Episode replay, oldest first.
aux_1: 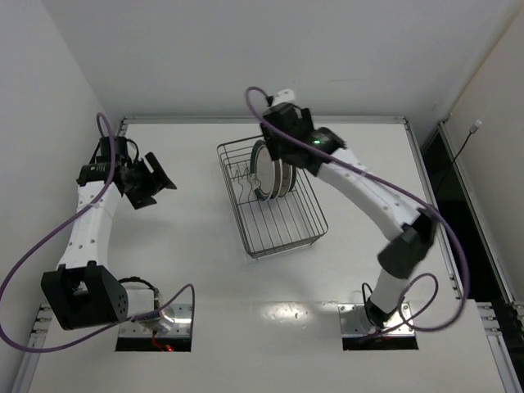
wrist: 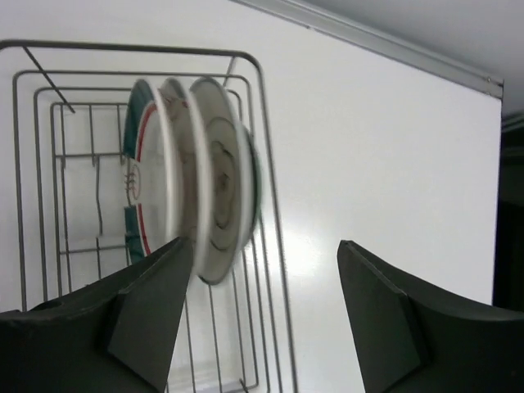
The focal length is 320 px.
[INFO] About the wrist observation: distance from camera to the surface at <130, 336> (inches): 3
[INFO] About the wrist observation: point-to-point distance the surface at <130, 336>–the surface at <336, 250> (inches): 16
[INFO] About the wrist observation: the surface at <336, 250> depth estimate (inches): 18
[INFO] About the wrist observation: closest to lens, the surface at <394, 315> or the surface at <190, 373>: surface at <394, 315>
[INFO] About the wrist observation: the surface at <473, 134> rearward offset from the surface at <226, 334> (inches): 6
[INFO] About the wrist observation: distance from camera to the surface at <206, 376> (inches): 16
